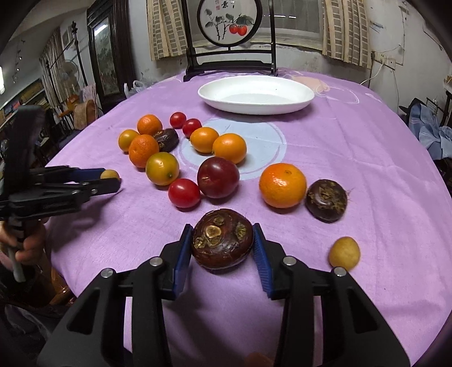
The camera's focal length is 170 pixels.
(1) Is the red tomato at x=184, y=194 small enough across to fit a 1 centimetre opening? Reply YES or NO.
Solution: NO
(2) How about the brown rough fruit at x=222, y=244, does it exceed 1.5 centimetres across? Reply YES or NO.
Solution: YES
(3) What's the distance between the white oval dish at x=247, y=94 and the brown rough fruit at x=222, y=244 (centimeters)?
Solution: 38.3
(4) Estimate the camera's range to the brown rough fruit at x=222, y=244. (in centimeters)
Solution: 9.4
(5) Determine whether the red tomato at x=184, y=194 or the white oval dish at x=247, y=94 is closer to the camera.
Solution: red tomato
